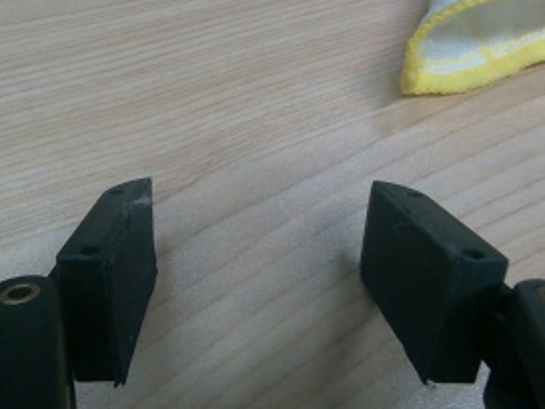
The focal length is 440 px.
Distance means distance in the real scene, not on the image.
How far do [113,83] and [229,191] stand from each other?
54mm

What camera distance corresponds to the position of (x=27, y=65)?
132 millimetres

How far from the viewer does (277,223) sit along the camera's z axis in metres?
0.12

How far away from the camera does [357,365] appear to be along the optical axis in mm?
100

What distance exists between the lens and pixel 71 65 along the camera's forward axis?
134mm

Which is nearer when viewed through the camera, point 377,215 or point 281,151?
point 377,215

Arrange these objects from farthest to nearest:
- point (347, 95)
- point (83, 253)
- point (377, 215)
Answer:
point (347, 95), point (377, 215), point (83, 253)

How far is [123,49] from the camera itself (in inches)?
5.48

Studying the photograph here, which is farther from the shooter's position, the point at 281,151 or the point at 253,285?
the point at 281,151

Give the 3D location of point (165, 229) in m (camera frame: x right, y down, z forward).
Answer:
(-0.028, 0.006, 0.110)

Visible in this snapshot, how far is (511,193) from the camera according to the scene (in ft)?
0.42

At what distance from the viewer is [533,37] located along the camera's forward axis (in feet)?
0.51

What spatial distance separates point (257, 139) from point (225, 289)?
46mm

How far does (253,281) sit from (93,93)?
0.08 meters

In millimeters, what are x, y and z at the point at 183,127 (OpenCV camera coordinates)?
(-27, -23, 126)

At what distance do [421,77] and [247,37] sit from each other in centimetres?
5.7

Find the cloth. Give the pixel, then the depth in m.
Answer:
(527, 21), 0.157 m

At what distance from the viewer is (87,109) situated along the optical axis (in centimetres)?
12.6
